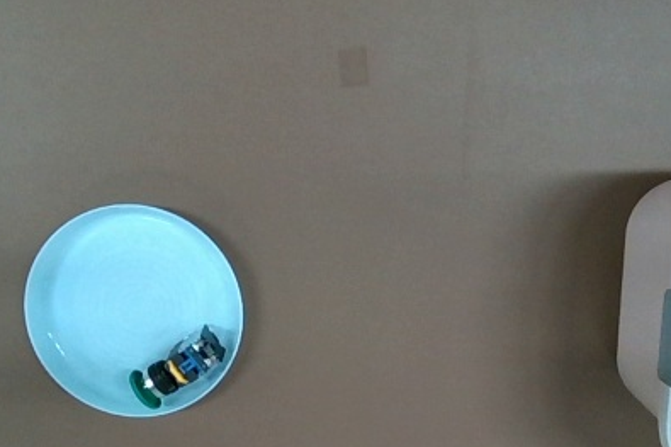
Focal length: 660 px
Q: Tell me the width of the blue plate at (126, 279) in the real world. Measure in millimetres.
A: About 182 millimetres.
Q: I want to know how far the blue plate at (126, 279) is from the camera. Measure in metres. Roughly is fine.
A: About 0.56 metres.
